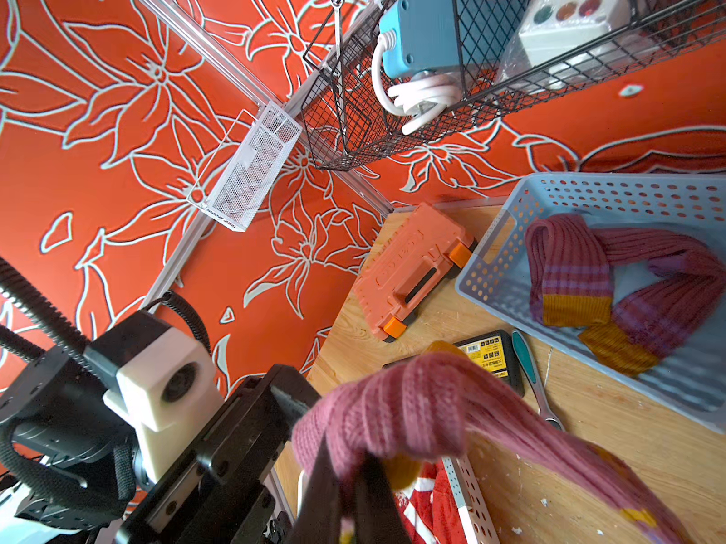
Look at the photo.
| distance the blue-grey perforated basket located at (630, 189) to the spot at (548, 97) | 8.5 inches |
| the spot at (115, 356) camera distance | 5.5 inches |
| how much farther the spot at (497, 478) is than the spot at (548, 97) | 5.5 inches |
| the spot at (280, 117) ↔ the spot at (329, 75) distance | 7.5 inches |
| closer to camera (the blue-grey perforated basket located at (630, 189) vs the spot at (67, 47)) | the blue-grey perforated basket located at (630, 189) |
